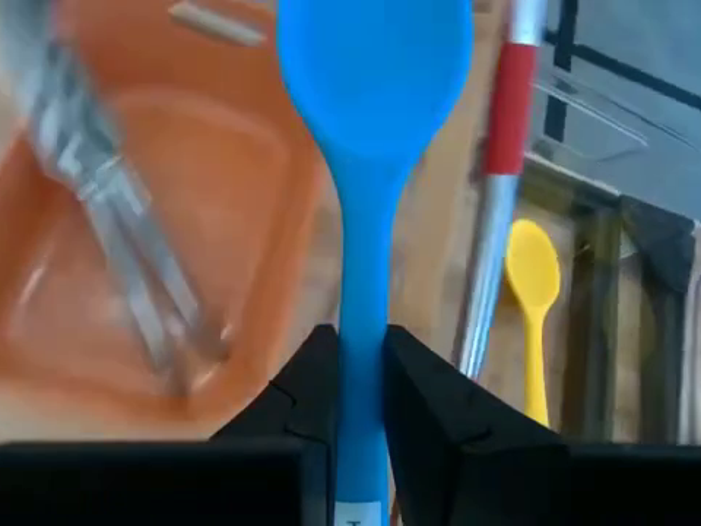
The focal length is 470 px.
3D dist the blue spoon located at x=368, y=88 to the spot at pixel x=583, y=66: 202.0 cm
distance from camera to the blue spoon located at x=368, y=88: 9.3 cm
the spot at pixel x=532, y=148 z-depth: 34.4 cm
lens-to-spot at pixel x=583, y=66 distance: 179.6 cm
